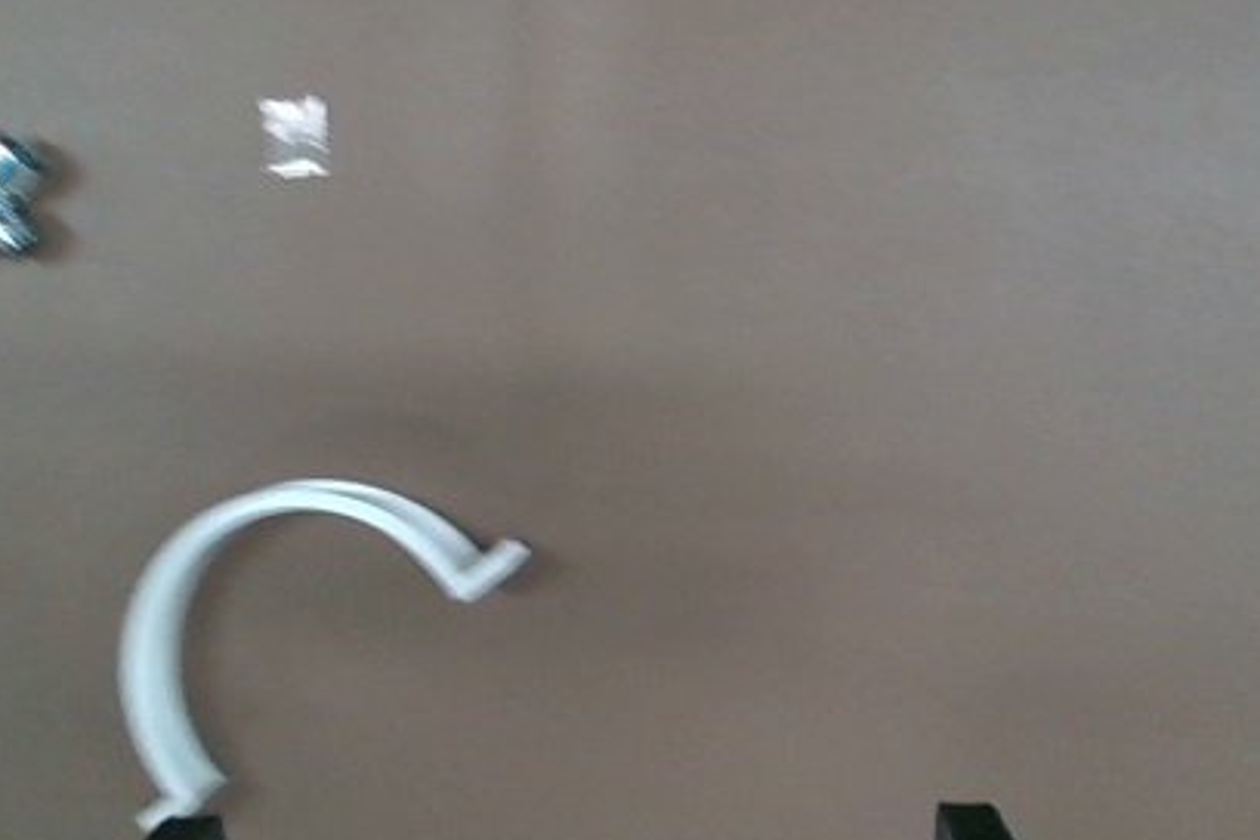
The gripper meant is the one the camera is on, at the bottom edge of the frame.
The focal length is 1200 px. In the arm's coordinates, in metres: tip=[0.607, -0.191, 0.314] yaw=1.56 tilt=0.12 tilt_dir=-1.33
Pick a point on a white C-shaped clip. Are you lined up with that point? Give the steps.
White C-shaped clip: at (159, 640)
Spot straight below the gripper: (729, 443)
Gap right in the image ≈ -0.238 m
Gap up in the image ≈ -0.081 m
Image right, in the arm's axes = (cos(yaw), sin(yaw)) = (cos(1.56), sin(1.56)) = (0.011, 1.000)
Image up, in the arm's axes = (-sin(yaw), cos(yaw)) = (-1.000, 0.011)
Move = gap right × image right + gap up × image up = -0.238 × (0.011, 1.000) + (-0.081) × (-1.000, 0.011) = (0.078, -0.239) m
Goal = tip + move = (0.607, -0.191) + (0.078, -0.239) = (0.685, -0.430) m
Length of the move = √(0.078² + (-0.239)²) = 0.251 m
Lined up (within 0.02 m)? 0.251 ≥ 0.02, so no
